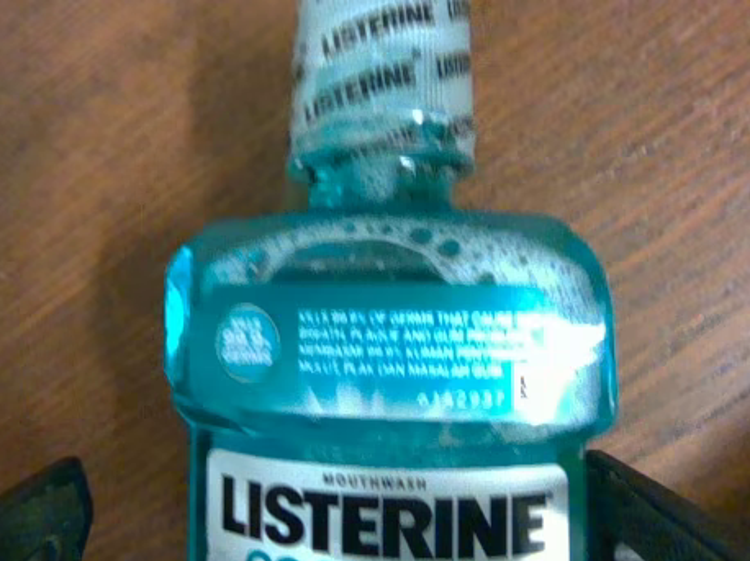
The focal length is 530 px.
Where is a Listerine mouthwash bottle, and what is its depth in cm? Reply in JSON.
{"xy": [390, 336], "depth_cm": 7.6}
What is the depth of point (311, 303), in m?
0.08
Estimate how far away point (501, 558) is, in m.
0.08
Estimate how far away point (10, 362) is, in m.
0.13
